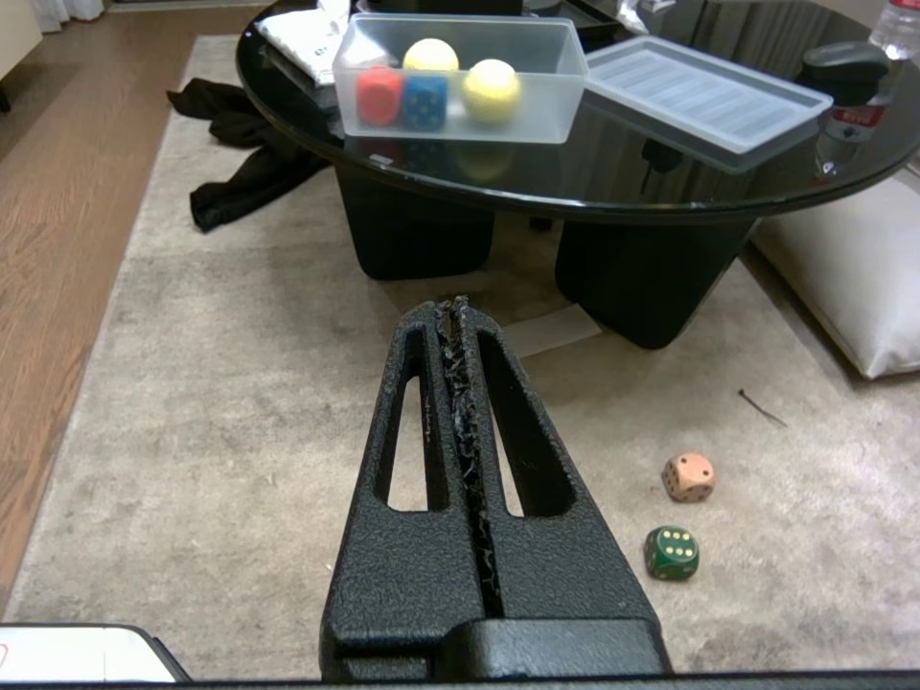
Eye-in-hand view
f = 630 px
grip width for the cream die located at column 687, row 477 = 0.064m
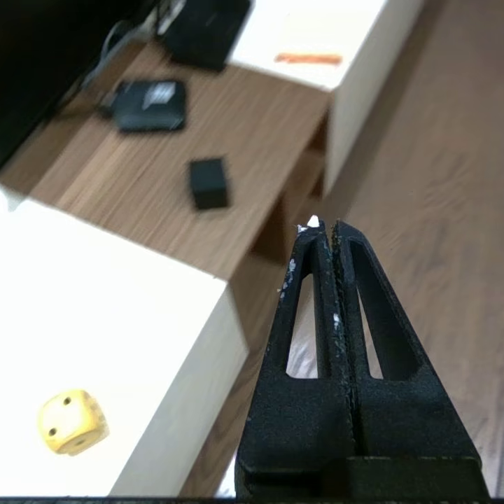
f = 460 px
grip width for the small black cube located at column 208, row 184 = 0.045m
